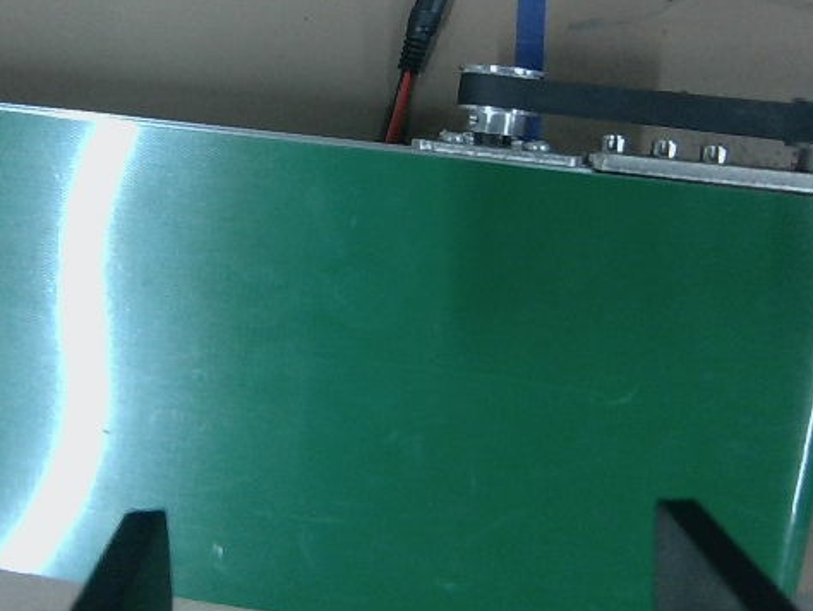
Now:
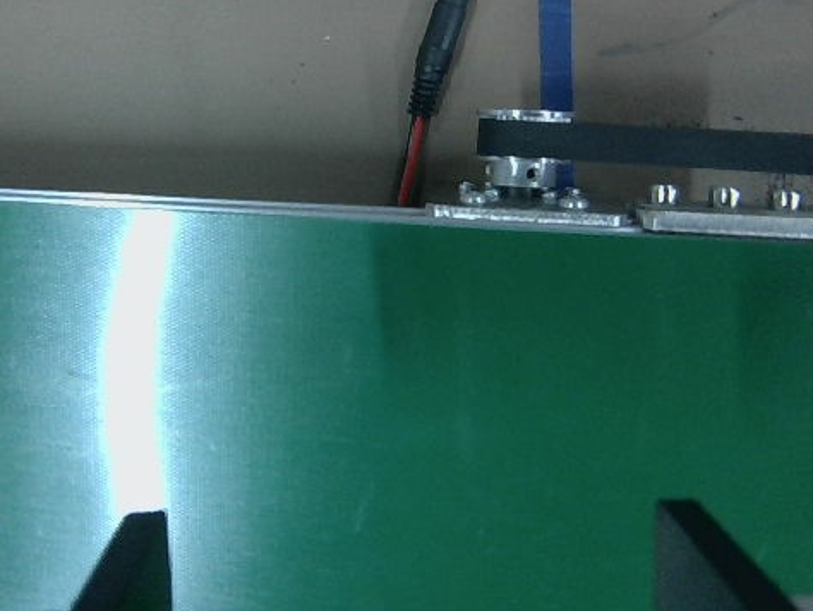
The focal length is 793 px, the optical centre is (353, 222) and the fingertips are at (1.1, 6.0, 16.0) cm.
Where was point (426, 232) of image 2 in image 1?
[410, 161]
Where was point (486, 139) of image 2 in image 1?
[466, 90]
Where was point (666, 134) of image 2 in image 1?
[623, 93]
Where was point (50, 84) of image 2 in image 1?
[73, 20]
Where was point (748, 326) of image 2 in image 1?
[681, 260]
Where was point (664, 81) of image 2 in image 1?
[623, 54]
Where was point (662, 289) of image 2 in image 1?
[608, 221]
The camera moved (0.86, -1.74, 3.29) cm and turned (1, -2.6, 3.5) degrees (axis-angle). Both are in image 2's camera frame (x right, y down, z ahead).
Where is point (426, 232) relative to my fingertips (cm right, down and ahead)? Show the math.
In image 1: (410, 161)
Lens distortion: small
Corrected for the turn = (410, 161) rotated by (-1, 2.6, -3.5) degrees = (443, 170)
Disparity in y = 170 - 232 = -62 px
Pixels from centre = 170 - 222 = -52 px
Depth = (focal length · move down - pixels from centre · move ahead) / disparity = (793 · (-1.74) - (-52) · 3.29) / (-62) = (-1379.82 - (-171.08)) / (-62) = -1208.74 / (-62) = 19.5 cm
Right of the camera = (x - centre x) · depth / focal length = (426 - 353) · 19.5 / 793 = 1.8 cm
Down from the camera = (y - centre y) · depth / focal length = (232 - 222) · 19.5 / 793 = 0.2 cm
From the fingertips = (right, down, depth) - fingertips = (1.8, 0.2, 19.5) - (1.1, 6.0, 16.0) = (0.7, -5.8, 3.5) cm
Is that point where the fingertips would close? no
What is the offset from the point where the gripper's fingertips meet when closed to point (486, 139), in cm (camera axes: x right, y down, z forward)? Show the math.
In image 1: (466, 90)
Lens distortion: small
Corrected for the turn = (466, 90) rotated by (-1, 2.6, -3.5) degrees = (495, 95)
Disparity in y = 95 - 139 = -44 px
Pixels from centre = 95 - 222 = -127 px
Depth = (focal length · move down - pixels from centre · move ahead) / disparity = (793 · (-1.74) - (-127) · 3.29) / (-44) = (-1379.82 - (-417.83)) / (-44) = -961.99 / (-44) = 21.9 cm
Right of the camera = (x - centre x) · depth / focal length = (486 - 353) · 21.9 / 793 = 3.7 cm
Down from the camera = (y - centre y) · depth / focal length = (139 - 222) · 21.9 / 793 = -2.3 cm
From the fingertips = (right, down, depth) - fingertips = (3.7, -2.3, 21.9) - (1.1, 6.0, 16.0) = (2.6, -8.3, 5.9) cm
Is that point where the fingertips would close? no
